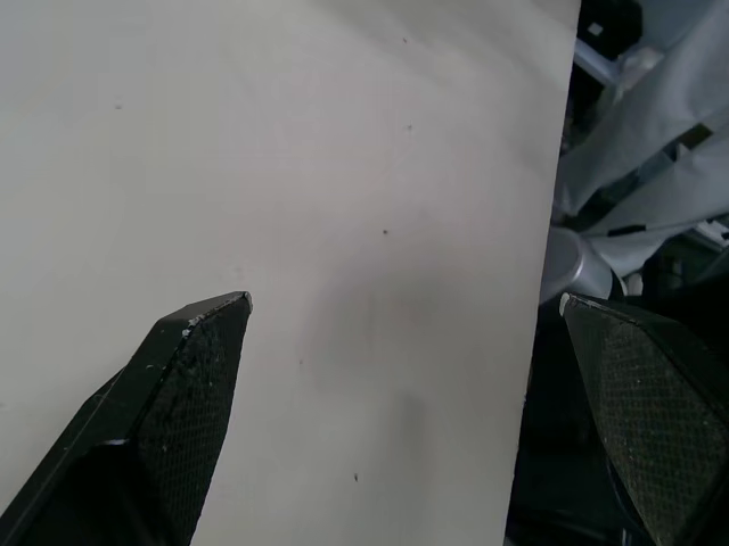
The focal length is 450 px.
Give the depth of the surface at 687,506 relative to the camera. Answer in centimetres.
Somewhere near 6.2 centimetres.
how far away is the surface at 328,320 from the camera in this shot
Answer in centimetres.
Approximately 13.2 centimetres.
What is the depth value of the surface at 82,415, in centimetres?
Around 5.8 centimetres.
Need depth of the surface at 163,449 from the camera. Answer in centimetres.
Looks like 6.1 centimetres.
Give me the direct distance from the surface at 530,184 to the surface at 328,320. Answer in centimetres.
roughly 12.1 centimetres
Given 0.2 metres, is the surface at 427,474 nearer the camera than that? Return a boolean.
true
